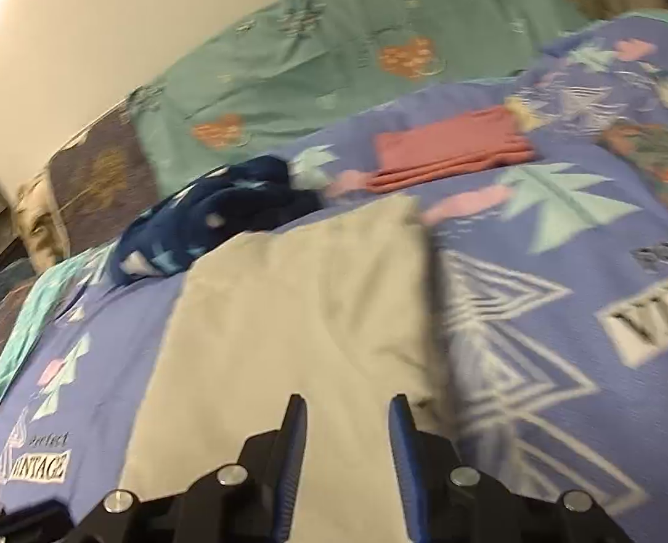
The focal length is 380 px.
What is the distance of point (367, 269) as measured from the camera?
0.898 feet

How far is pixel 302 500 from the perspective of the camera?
0.525 feet

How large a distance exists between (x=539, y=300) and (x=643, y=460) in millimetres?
107

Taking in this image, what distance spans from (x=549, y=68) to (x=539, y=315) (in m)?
0.663

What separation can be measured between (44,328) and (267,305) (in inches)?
28.02

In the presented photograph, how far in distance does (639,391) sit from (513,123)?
20.47 inches

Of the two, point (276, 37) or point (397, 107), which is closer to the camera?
point (397, 107)

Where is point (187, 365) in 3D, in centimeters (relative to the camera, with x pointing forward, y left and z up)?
(28.2, 11.9, -7.4)

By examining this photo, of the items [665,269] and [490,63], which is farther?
[490,63]

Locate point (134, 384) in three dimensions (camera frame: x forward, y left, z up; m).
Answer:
(0.305, 0.186, -0.100)

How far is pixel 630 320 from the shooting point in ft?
0.488

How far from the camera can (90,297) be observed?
0.686 metres

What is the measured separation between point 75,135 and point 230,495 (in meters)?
1.628

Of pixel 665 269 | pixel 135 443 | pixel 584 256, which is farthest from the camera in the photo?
pixel 135 443

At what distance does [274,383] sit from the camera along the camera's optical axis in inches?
9.19

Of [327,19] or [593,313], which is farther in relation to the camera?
[327,19]

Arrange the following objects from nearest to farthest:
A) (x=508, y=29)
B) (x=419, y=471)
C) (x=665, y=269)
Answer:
(x=419, y=471)
(x=665, y=269)
(x=508, y=29)

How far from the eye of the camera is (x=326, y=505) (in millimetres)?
153

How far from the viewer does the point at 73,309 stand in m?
0.693

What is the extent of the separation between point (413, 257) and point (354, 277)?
0.046 metres

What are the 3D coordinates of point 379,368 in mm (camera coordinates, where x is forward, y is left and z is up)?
(201, -25, -53)

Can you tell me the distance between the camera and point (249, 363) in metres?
0.259

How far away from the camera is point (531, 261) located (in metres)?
0.213
